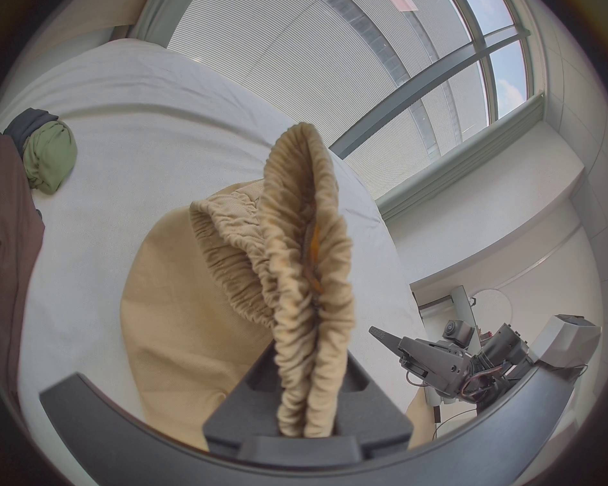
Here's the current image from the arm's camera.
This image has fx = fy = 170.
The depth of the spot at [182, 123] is 26.8 cm.
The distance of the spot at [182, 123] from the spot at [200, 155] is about 11.3 cm.
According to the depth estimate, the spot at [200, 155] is 27.5 cm from the camera.
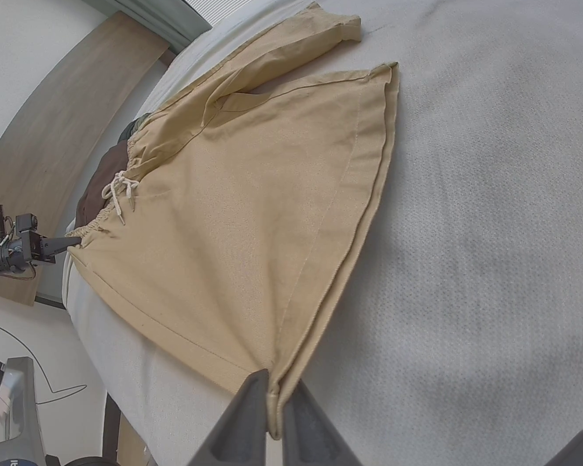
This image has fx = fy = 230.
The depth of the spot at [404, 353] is 9.0 cm.
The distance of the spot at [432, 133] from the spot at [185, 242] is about 20.7 cm.
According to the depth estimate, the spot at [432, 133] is 12.4 cm from the camera.
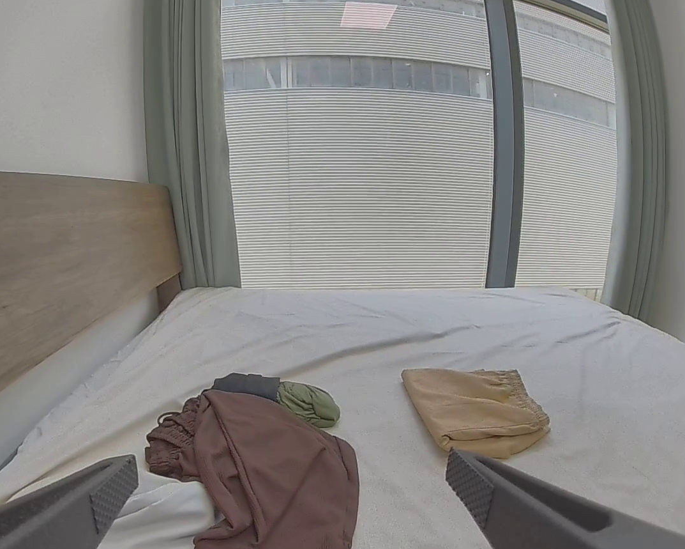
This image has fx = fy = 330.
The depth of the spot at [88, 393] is 56.6 cm.
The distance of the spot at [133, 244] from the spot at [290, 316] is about 59.4 cm.
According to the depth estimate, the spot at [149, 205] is 110.2 cm from the camera.
